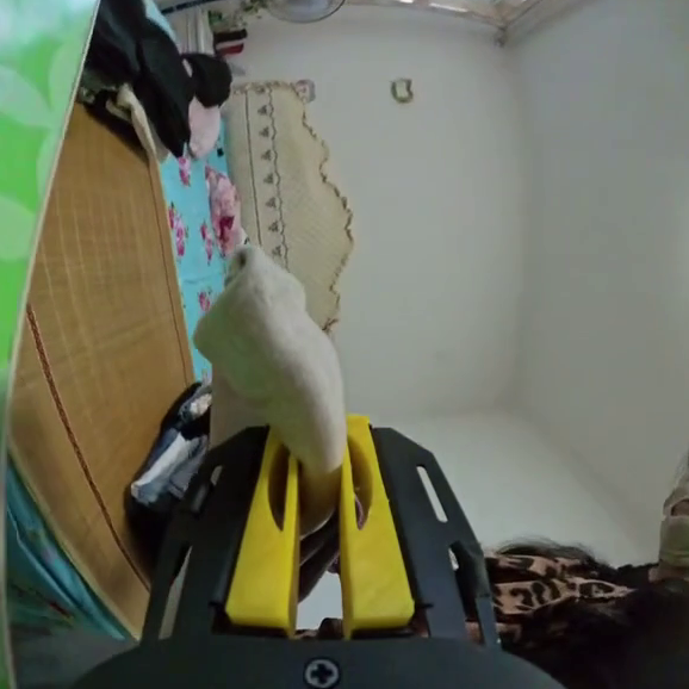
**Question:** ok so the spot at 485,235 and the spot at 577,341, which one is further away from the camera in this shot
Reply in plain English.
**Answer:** My answer is the spot at 485,235.

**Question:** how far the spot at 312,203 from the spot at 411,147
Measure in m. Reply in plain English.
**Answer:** Around 1.15 metres, point to point.

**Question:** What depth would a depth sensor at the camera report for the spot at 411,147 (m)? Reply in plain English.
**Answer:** Roughly 3.05 metres.

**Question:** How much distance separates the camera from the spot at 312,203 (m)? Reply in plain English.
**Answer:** It's about 3.02 metres away.

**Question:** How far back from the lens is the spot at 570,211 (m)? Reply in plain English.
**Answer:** It's 2.74 metres away.

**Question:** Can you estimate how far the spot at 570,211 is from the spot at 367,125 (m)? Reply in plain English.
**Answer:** Approximately 2.04 metres.

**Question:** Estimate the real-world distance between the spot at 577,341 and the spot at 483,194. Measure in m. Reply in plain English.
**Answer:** Close to 1.72 metres.

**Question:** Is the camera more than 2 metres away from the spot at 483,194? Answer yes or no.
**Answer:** yes

